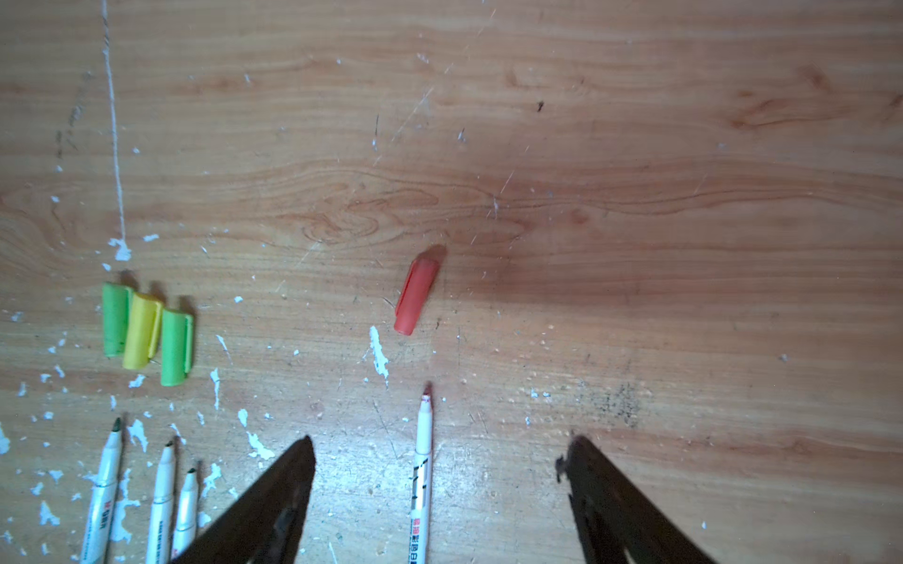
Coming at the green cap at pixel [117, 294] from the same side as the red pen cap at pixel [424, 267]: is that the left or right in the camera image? Right.
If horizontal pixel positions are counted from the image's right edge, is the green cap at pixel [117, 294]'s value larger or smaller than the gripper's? Larger.
